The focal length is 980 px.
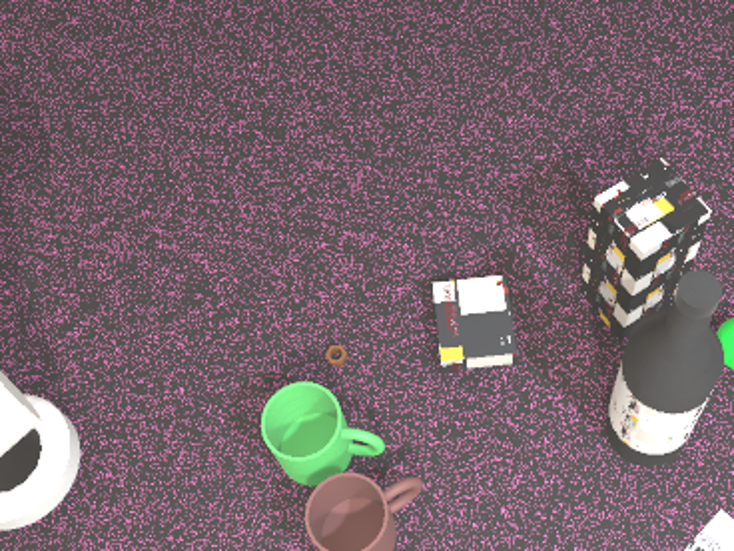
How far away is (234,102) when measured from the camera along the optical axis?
46.53 inches

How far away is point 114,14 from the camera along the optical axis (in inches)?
50.04

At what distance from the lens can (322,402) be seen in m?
0.952

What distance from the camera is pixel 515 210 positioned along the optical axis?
106.9 cm

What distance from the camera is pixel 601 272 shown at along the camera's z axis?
0.931m

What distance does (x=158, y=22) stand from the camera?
1.256 m

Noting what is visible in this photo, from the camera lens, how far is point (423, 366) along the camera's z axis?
100.0 centimetres

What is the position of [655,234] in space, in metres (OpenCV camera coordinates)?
(0.245, -0.035, 0.825)

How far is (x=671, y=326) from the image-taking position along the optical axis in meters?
0.718

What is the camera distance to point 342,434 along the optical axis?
0.904m

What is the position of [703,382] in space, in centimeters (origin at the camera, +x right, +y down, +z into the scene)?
(25.9, 8.2, 75.5)

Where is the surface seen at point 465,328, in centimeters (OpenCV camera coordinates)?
(9.8, 5.2, 98.0)
